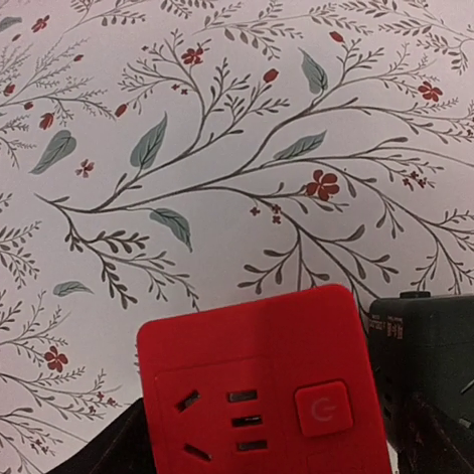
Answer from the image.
If the red plug near (260,389) tows the dark green adapter near (461,351) behind it, which way is the pair heading in the image, right or left? Answer: Left
Suppose the dark green adapter near (461,351) and the red plug near (260,389) switched positions. On which side of the dark green adapter near (461,351) would the red plug near (260,389) then be, right or left? Answer: Right
